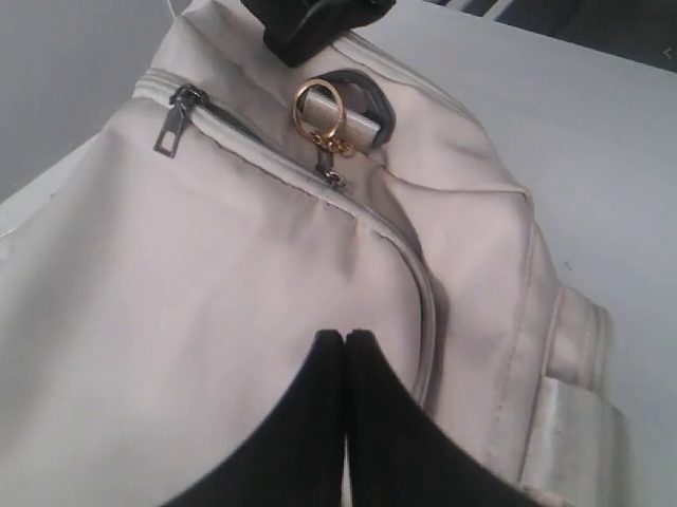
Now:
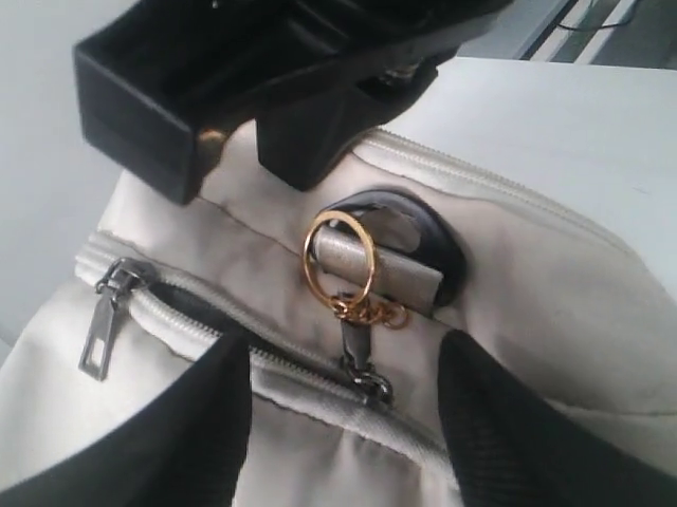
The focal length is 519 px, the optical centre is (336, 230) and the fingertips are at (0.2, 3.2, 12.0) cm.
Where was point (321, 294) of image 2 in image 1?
[303, 132]
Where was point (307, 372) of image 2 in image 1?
[300, 167]
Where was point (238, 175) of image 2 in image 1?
[249, 47]
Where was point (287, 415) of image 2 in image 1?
[288, 188]
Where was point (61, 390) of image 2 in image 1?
[138, 162]
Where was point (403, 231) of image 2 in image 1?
[358, 99]
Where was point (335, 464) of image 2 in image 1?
[313, 215]
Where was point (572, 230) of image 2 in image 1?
[453, 109]
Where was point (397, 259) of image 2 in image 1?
[353, 115]
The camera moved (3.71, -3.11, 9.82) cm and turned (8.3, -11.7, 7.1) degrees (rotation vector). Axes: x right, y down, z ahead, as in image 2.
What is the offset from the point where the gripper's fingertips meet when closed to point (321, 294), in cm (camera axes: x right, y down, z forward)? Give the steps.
Match in image 1: (303, 132)
Lens distortion: small
Corrected for the turn = (303, 132) rotated by (-8.3, 11.7, -7.1) degrees = (402, 206)
Shift in y = 206 - 294 = -88 px
Pixels from centre = 206 - 230 = -24 px
Depth = (focal length * move down - pixels from centre * move ahead) / shift = (519 * (-3.11) - (-24) * 9.82) / (-88) = (-1614.09 - (-235.68)) / (-88) = -1378.41 / (-88) = 15.7 cm
Right of the camera = (x - centre x) * depth / focal length = (321 - 336) * 15.7 / 519 = -0.5 cm
Down from the camera = (y - centre y) * depth / focal length = (294 - 230) * 15.7 / 519 = 1.9 cm
From the fingertips = (right, down, depth) - fingertips = (-0.5, 1.9, 15.7) - (0.2, 3.2, 12.0) = (-0.7, -1.3, 3.7) cm
Between the fingers? no
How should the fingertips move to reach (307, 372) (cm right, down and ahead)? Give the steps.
Match in image 1: (300, 167)
Lens distortion: small
Corrected for the turn = (300, 167) rotated by (-8.3, 11.7, -7.1) degrees = (403, 241)
Shift in y = 241 - 372 = -131 px
Pixels from centre = 241 - 230 = 11 px
Depth = (focal length * move down - pixels from centre * move ahead) / shift = (519 * (-3.11) - 11 * 9.82) / (-131) = (-1614.09 - 108.02) / (-131) = -1722.11 / (-131) = 13.1 cm
Right of the camera = (x - centre x) * depth / focal length = (307 - 336) * 13.1 / 519 = -0.7 cm
Down from the camera = (y - centre y) * depth / focal length = (372 - 230) * 13.1 / 519 = 3.6 cm
From the fingertips = (right, down, depth) - fingertips = (-0.7, 3.6, 13.1) - (0.2, 3.2, 12.0) = (-0.9, 0.4, 1.1) cm
Between the fingers? maybe
